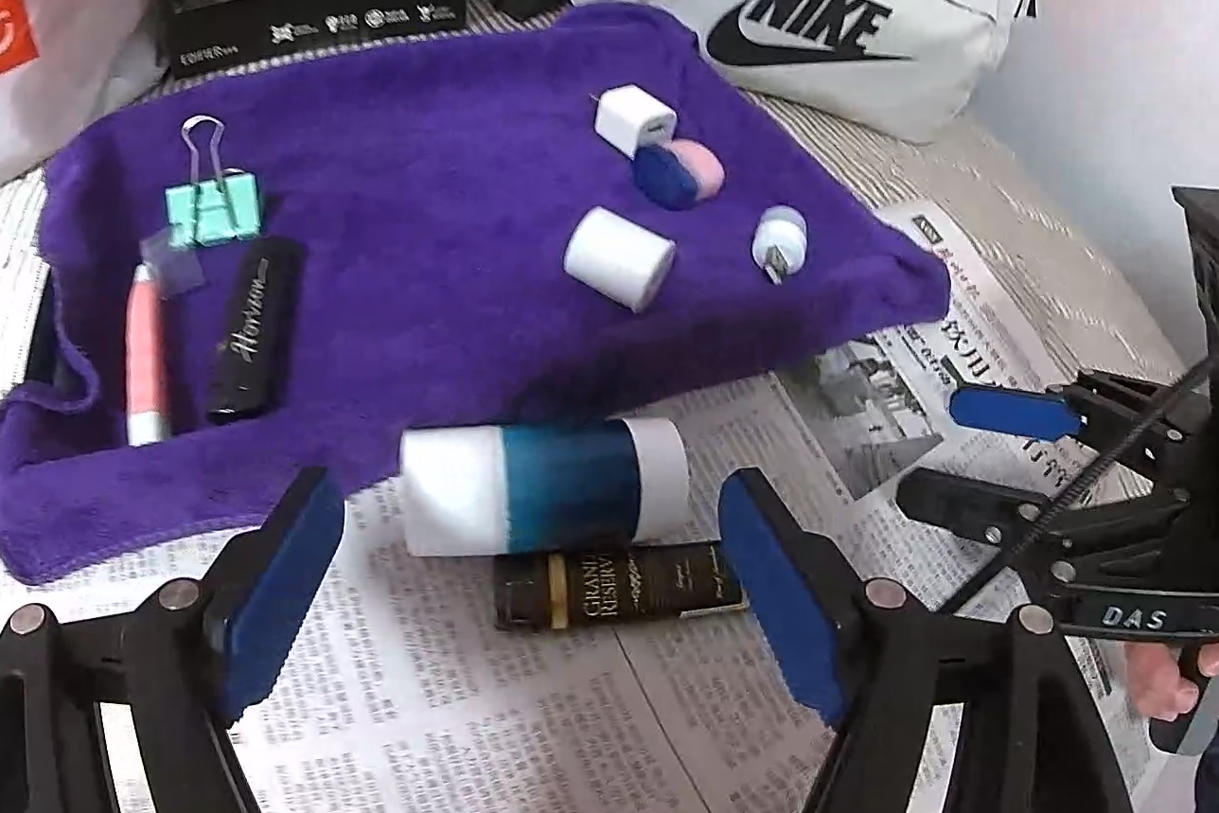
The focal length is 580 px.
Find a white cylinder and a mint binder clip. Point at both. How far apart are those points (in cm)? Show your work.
White cylinder: at (619, 258), depth ≈ 20.0 cm
Mint binder clip: at (215, 204), depth ≈ 21.7 cm
Offset in the image plane ≈ 16.7 cm
Depth offset = 21.7 - 20.0 = 1.7 cm
Total distance = sqrt(offset in the image plane^2 + depth offset^2) = sqrt(16.7^2 + 1.7^2) = 16.8 cm
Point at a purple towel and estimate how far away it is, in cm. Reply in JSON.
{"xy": [428, 138], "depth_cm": 27.7}
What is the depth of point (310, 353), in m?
0.19
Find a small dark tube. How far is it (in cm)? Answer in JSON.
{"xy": [622, 588], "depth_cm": 14.8}
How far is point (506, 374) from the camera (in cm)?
15.8
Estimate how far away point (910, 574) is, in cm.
15.8
